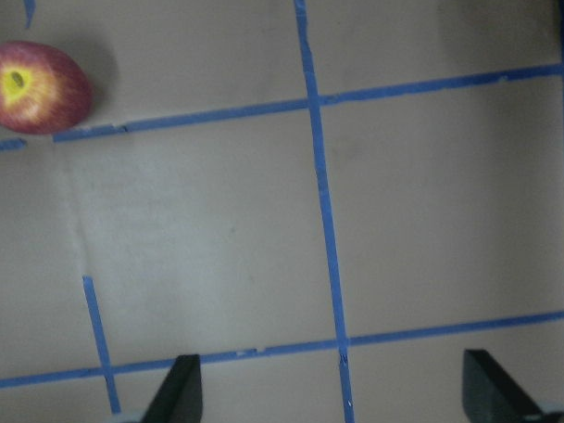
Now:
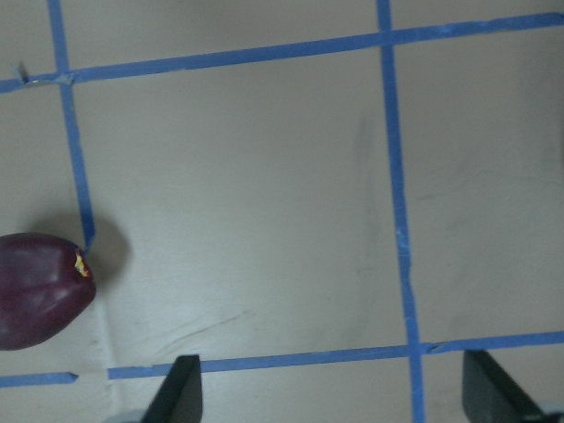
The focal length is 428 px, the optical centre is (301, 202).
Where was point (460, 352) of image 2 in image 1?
[352, 101]
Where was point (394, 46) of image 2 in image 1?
out of view
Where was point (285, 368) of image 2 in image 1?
[206, 123]
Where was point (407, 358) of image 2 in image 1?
[308, 109]
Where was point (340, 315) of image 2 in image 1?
[250, 73]
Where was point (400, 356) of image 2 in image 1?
[302, 108]
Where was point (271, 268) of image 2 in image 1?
[189, 32]
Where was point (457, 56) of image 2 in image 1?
out of view
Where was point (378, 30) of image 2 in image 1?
out of view
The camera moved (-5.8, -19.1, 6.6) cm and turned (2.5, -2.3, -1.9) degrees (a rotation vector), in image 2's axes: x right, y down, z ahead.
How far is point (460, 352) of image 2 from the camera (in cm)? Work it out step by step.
In image 1: (352, 101)
Lens distortion: small
Corrected for the turn = (352, 101) rotated by (-2.5, 2.3, 1.9) degrees = (372, 122)
Parallax in y = 122 - 352 = -230 px
Pixels from centre = 122 - 202 = -80 px
Depth = (focal length · move down - pixels from centre · move ahead) / parallax = (428 · (-19.1) - (-80) · 6.6) / (-230) = (-8174.8 - (-528)) / (-230) = -7646.8 / (-230) = 33.2 cm
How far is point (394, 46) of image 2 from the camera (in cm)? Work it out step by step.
In image 1: out of view, so can't triangulate
Depth ≈ 30.7 cm
